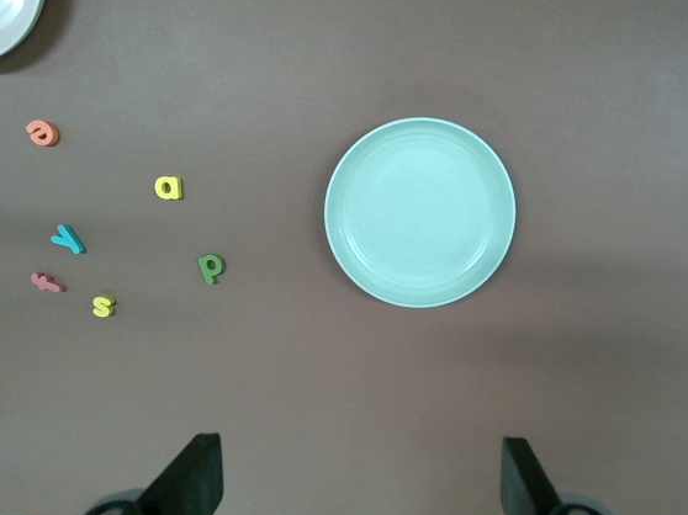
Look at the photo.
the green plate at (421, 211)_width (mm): 198
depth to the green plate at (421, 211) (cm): 51.5
